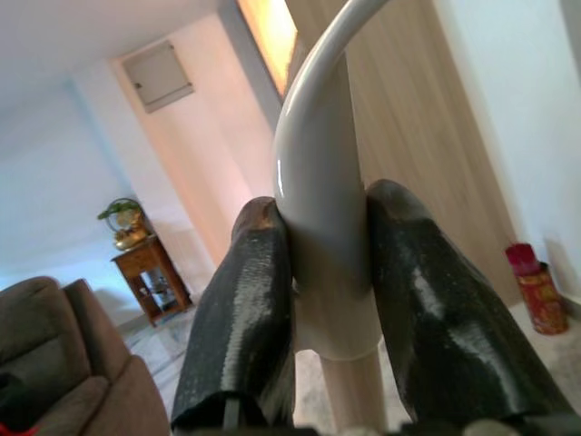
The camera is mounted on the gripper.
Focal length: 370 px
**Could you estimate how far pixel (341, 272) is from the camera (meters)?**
Approximately 0.086 m.

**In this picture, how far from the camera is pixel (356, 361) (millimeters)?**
Approximately 101 mm.

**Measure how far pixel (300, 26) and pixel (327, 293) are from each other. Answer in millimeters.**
Approximately 1226 mm.

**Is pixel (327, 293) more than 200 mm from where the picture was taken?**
No.

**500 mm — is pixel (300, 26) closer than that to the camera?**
No.

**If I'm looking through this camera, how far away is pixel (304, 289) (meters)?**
Approximately 0.089 m.

